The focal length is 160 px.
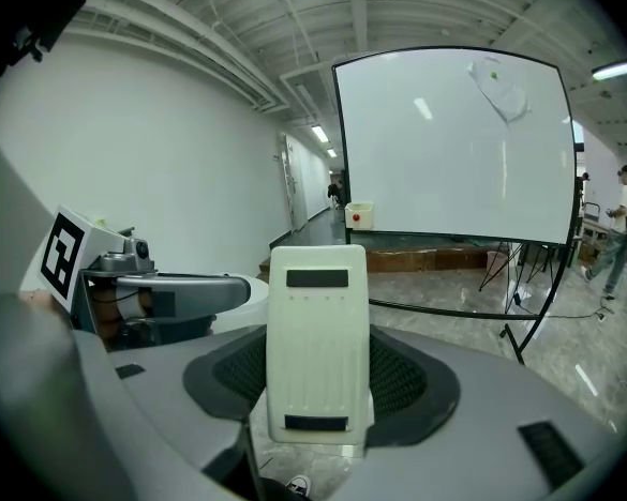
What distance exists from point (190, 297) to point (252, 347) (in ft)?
0.233

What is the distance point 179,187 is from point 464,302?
2908 mm

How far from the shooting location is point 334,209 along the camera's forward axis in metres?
4.715

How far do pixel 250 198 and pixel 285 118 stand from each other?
6.925 feet

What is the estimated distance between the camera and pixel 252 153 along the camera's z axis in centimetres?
210.3

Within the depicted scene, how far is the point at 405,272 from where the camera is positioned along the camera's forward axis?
6.276 feet

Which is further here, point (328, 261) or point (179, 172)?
point (179, 172)

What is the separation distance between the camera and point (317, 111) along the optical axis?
8.530ft

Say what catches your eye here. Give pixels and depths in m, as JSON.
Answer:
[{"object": "cream rectangular plastic eraser", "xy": [316, 314], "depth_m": 0.078}]

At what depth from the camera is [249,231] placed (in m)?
2.136

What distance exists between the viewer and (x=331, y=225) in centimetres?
412.5

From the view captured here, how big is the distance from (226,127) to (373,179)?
201.1 cm

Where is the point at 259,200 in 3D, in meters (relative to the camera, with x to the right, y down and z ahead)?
(-0.817, -0.753, 2.343)

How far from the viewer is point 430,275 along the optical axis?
173.1cm

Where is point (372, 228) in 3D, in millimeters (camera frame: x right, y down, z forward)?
(300, -111, 790)

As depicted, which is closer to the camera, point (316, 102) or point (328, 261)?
point (328, 261)

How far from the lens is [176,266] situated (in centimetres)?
120.3

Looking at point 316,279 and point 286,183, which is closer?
point 316,279
